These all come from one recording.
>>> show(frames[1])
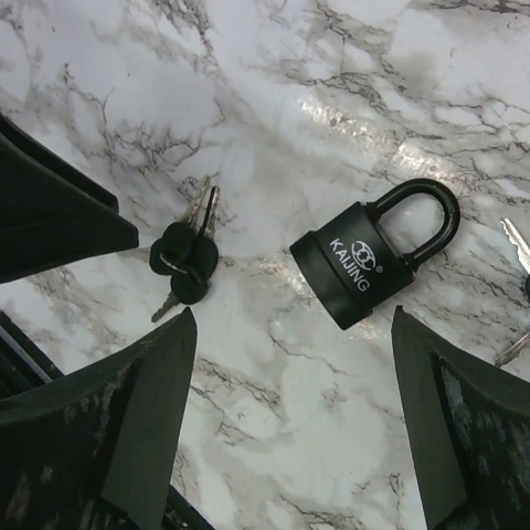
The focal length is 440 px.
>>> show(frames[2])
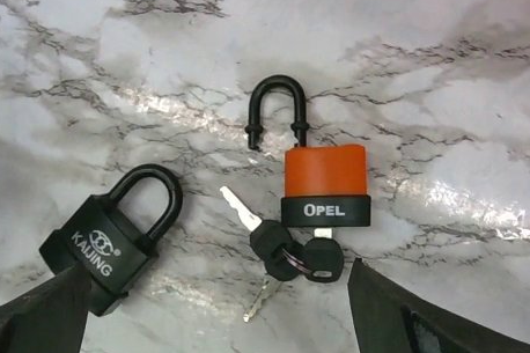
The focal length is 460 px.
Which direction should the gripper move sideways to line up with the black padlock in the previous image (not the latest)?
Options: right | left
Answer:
right
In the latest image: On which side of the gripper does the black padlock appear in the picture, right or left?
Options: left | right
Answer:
left
